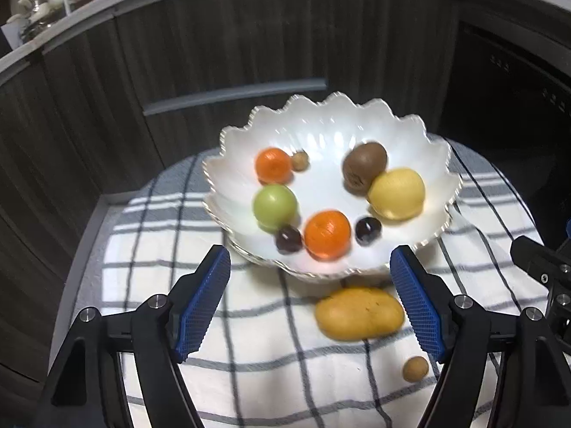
Q: A scan reads the image's pixels row by row starting from the bottom. Which does it reach first, the yellow oblong mango or the green apple?
a: the green apple
b: the yellow oblong mango
A: b: the yellow oblong mango
Q: Suppose the planner flips the frame vertically. Which side, left or right, holds the white scalloped ceramic bowl at pixel (426,163)?
a: right
b: left
A: a: right
